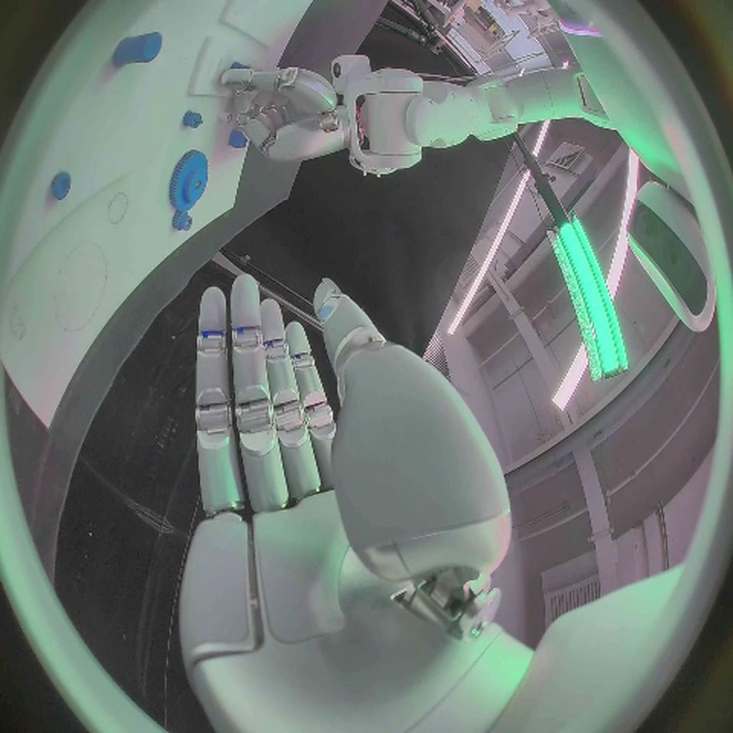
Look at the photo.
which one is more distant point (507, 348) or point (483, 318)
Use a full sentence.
Checking point (507, 348) against point (483, 318), the farther from the camera turns out to be point (483, 318).
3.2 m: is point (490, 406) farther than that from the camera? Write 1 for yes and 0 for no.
0
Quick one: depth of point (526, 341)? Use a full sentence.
The depth at point (526, 341) is 1.90 m.
